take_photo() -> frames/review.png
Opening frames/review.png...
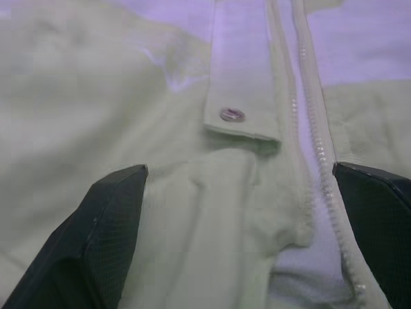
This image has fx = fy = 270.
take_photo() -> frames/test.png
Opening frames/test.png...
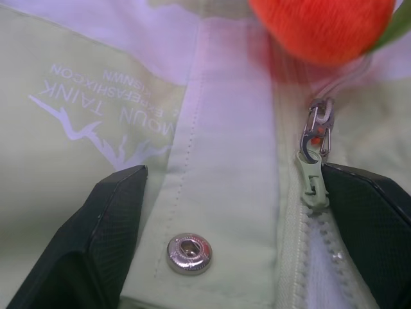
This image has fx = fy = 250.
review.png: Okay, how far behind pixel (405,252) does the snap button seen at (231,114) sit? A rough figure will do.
about 0.07 m

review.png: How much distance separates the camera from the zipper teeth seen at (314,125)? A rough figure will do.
about 0.13 m

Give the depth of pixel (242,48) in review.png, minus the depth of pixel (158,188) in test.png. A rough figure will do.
0.07 m

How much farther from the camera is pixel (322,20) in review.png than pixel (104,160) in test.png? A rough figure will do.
0.08 m

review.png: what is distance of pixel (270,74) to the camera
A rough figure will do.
about 0.15 m

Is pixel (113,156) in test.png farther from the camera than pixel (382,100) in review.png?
no

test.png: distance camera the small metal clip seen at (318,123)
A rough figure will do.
about 0.11 m

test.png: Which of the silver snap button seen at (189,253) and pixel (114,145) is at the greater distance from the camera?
pixel (114,145)

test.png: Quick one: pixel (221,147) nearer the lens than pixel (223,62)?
yes

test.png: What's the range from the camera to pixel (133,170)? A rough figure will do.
about 0.09 m

